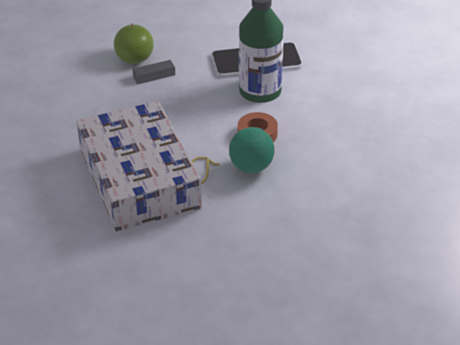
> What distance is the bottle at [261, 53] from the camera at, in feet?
5.4
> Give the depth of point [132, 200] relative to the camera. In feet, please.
4.9
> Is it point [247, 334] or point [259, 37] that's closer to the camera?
point [247, 334]
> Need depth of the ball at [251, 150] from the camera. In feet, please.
5.1
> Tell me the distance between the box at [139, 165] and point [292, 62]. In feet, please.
1.3
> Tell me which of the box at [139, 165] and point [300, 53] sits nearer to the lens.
box at [139, 165]
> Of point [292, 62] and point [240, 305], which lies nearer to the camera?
point [240, 305]
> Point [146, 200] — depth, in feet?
4.9
